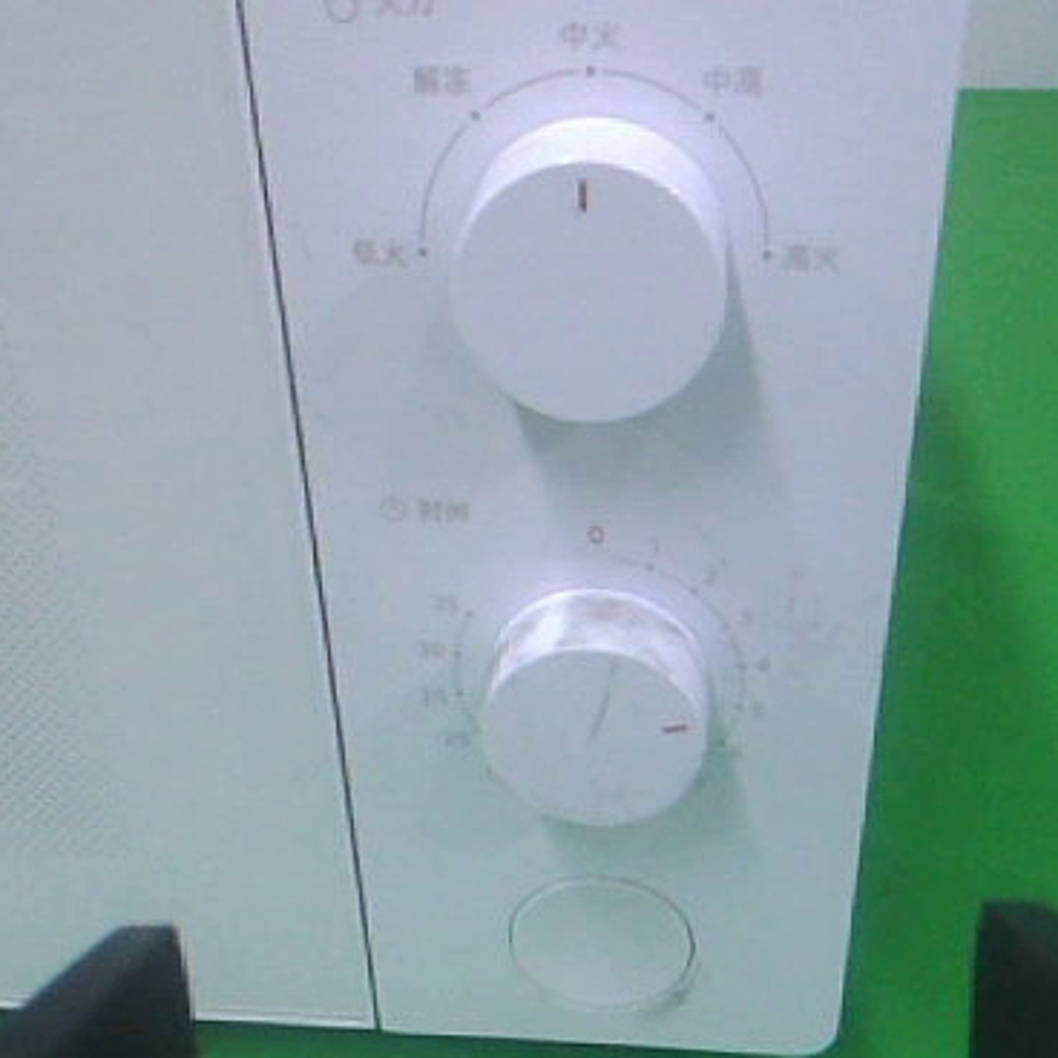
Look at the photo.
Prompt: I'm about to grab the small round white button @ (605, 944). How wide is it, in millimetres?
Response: 35 mm

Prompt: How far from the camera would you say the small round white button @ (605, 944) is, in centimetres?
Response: 27.1 cm

